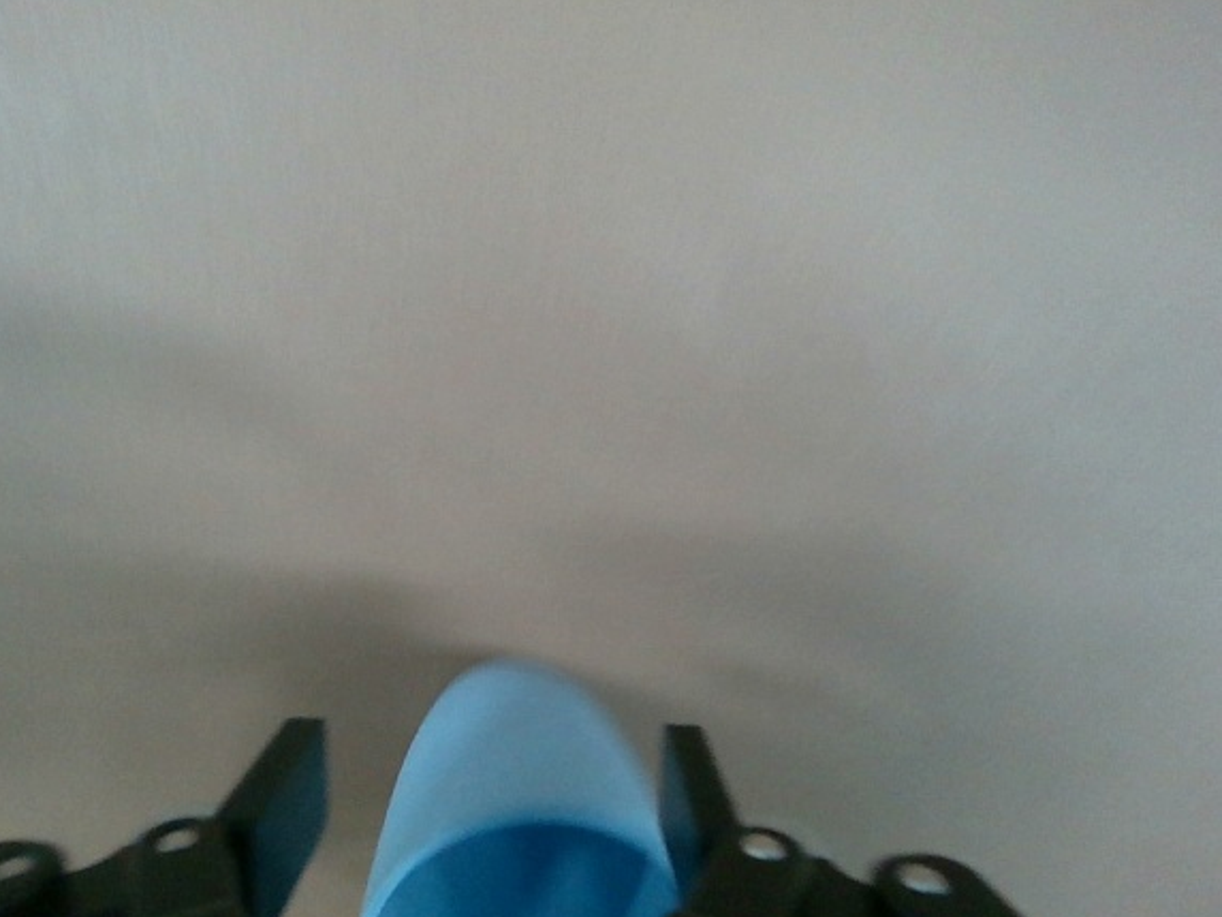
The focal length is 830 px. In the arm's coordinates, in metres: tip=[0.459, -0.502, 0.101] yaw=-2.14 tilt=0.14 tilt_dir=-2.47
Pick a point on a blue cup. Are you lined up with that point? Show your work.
Blue cup: at (507, 845)
Spot straight below the gripper: (469, 630)
Offset right in the picture ≈ 0.008 m
Offset up in the picture ≈ -0.055 m
Picture right, in the arm's axes = (cos(yaw), sin(yaw)) = (cos(-2.14), sin(-2.14)) = (-0.539, -0.842)
Picture up, in the arm's axes = (-sin(yaw), cos(yaw)) = (0.842, -0.539)
Move = offset right * picture right + offset up * picture up = 0.008 * (-0.539, -0.842) + (-0.055) * (0.842, -0.539) = (-0.051, 0.023) m
Goal = tip + move = (0.459, -0.502) + (-0.051, 0.023) = (0.408, -0.479) m
Length of the move = sqrt((-0.051)^2 + 0.023^2) = 0.056 m
Lined up (within 0.02 m)? 0.056 >= 0.02, so no
